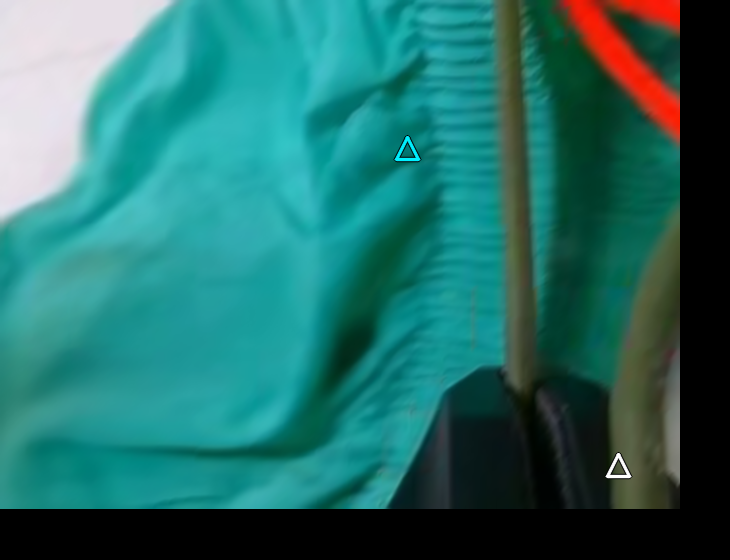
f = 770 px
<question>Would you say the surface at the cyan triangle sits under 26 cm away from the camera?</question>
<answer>Yes</answer>
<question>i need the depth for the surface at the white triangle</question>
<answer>6 cm</answer>
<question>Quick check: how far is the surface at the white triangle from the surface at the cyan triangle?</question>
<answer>8 cm</answer>
